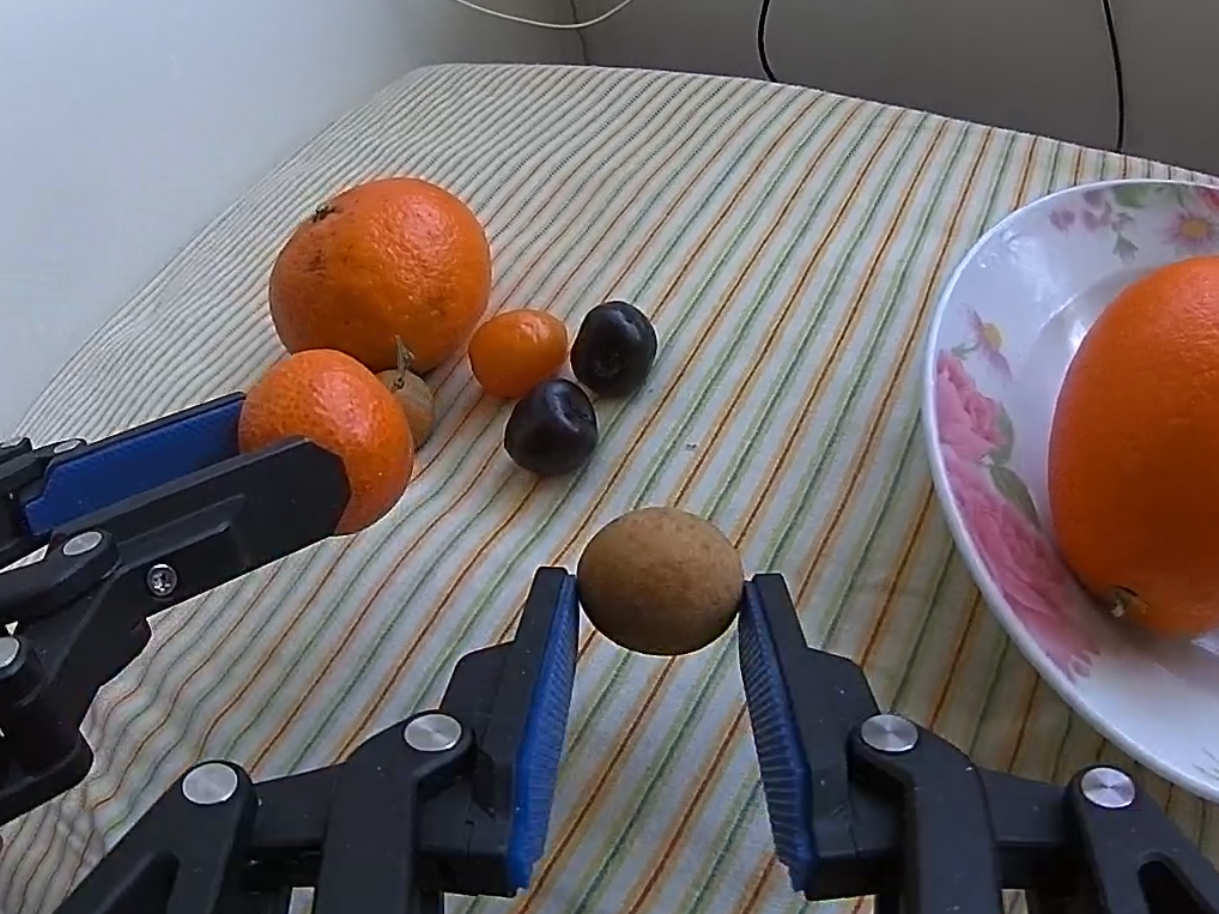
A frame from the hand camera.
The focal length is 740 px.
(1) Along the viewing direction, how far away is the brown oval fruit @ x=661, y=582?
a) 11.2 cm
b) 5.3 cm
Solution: a
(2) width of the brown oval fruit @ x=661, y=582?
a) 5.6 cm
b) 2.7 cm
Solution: b
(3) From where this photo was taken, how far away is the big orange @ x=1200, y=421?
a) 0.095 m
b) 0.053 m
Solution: a
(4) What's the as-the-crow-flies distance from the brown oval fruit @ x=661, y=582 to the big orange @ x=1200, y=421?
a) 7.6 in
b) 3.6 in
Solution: b
